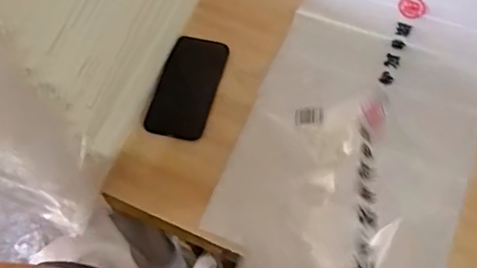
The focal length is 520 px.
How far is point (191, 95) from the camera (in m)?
0.681
